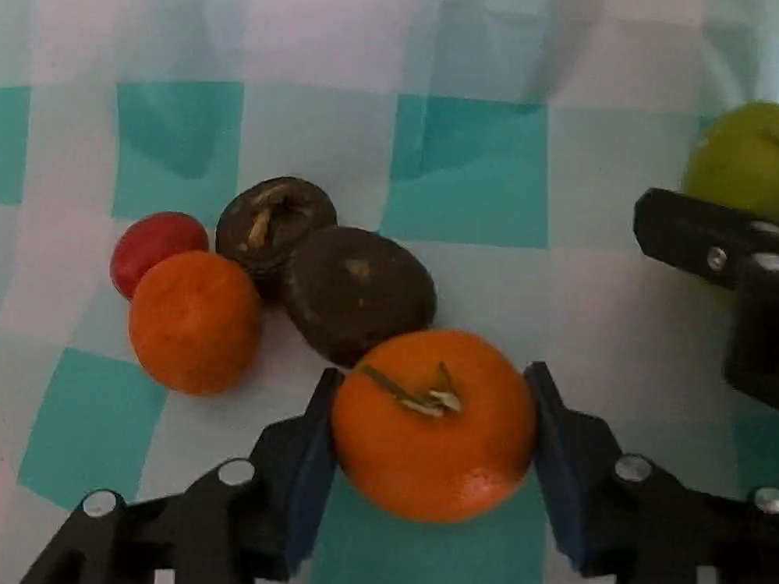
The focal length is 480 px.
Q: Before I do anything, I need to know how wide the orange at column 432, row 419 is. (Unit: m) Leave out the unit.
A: 0.043
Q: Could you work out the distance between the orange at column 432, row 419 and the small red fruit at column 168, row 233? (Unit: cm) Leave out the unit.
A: 10.2
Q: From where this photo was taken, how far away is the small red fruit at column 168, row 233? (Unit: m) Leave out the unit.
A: 0.134
